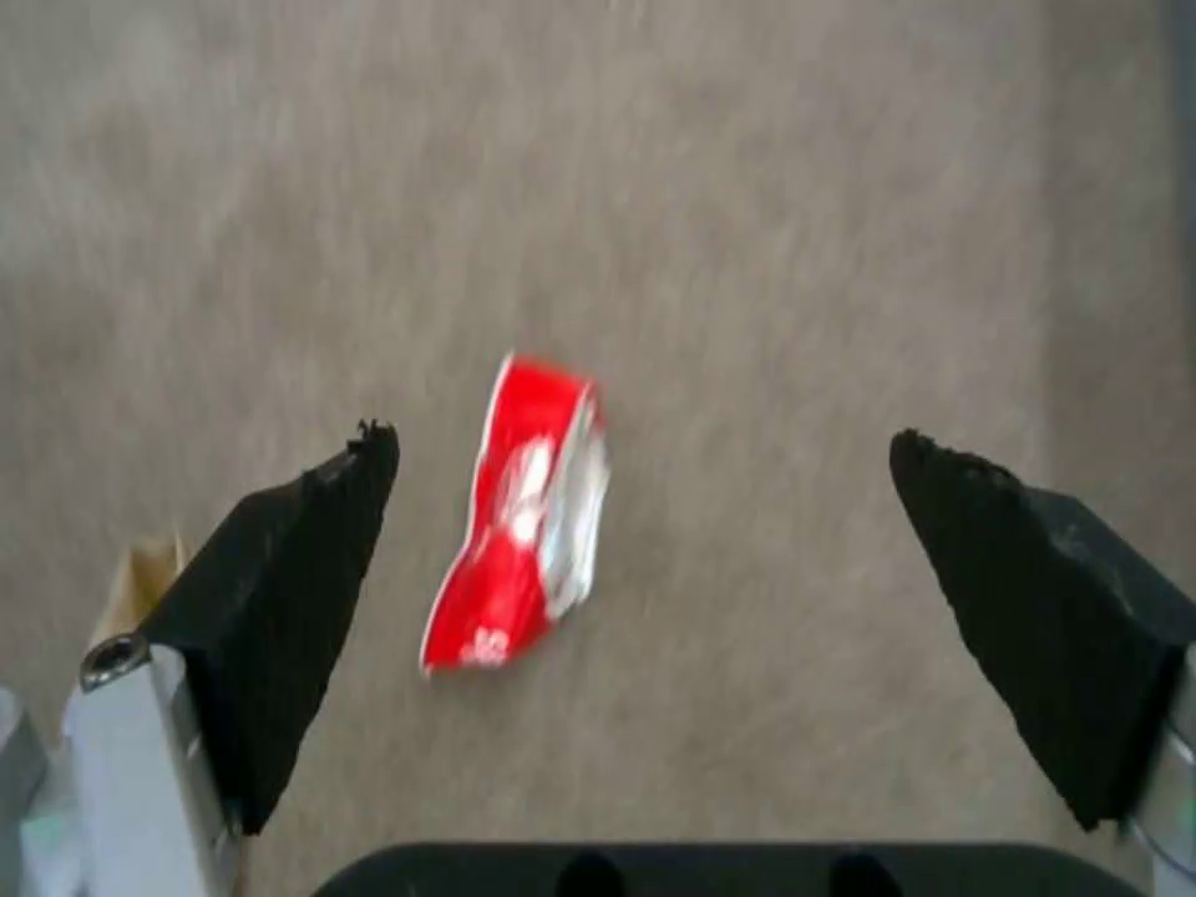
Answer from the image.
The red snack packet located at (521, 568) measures 8.0 cm across.
